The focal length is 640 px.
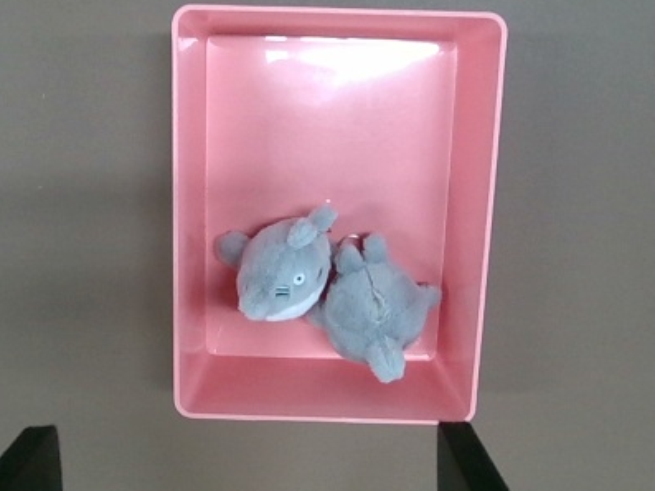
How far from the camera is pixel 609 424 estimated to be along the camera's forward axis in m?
0.645

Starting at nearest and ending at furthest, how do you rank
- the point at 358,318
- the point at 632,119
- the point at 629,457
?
the point at 358,318
the point at 632,119
the point at 629,457

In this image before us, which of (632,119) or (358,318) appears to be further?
(632,119)

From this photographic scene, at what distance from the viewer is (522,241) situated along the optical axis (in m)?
0.597

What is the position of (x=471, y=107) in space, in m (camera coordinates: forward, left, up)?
(0.523, -0.117, 0.113)

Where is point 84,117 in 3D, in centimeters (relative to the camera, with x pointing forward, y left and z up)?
(55.1, 21.7, 11.4)

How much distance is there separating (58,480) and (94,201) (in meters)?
0.456

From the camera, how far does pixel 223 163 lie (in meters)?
0.569

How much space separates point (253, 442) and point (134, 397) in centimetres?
12.3

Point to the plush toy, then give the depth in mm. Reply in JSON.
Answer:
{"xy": [320, 284], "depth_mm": 537}

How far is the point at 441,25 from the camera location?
48.5 cm

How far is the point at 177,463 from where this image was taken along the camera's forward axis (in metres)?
0.636

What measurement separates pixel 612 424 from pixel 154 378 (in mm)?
446

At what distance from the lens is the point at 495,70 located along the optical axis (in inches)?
18.58

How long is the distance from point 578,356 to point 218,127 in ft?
1.314

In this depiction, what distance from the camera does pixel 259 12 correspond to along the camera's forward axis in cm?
44.6

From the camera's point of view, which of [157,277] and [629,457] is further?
[629,457]

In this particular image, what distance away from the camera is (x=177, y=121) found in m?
0.463
